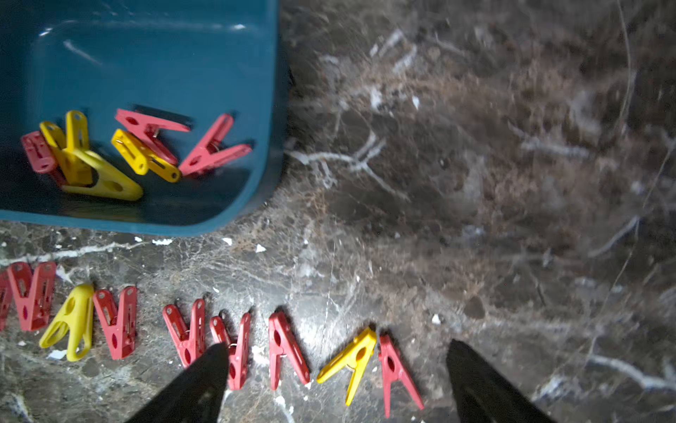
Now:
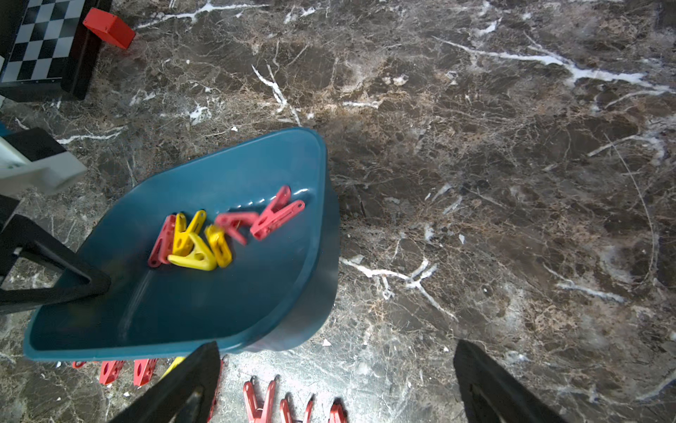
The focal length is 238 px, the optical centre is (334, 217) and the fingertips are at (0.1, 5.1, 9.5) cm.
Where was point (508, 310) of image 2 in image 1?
[466, 182]
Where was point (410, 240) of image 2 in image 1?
[353, 111]
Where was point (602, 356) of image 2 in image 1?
[560, 217]
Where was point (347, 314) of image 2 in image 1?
[282, 213]
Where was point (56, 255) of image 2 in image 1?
out of view
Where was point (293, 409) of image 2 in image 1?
[230, 325]
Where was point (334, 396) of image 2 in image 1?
[275, 304]
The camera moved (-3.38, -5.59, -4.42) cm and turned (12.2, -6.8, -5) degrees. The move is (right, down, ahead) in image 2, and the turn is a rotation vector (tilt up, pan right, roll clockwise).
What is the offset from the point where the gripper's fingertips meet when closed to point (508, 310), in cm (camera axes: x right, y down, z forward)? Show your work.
In image 1: (466, 182)
Lens distortion: small, but non-square pixels can throw off triangulation
Depth by eye ≈ 21.4 cm
Right of the camera ≈ 15.8 cm
Down from the camera ≈ 7.8 cm
From the fingertips = (right, down, depth) - fingertips = (15.8, 7.8, 21.4) - (0.1, 5.1, 9.5) = (15.7, 2.7, 11.9) cm
Between the fingers? no
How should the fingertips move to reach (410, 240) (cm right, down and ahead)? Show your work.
In image 1: (353, 111)
Lens distortion: small, but non-square pixels can throw off triangulation
Depth by eye ≈ 23.9 cm
Right of the camera = (x - centre x) * depth / focal length = (410 - 334) * 23.9 / 238 = 7.6 cm
Down from the camera = (y - centre y) * depth / focal length = (240 - 217) * 23.9 / 238 = 2.3 cm
From the fingertips = (right, down, depth) - fingertips = (7.6, 2.3, 23.9) - (0.1, 5.1, 9.5) = (7.5, -2.8, 14.4) cm
Between the fingers? no
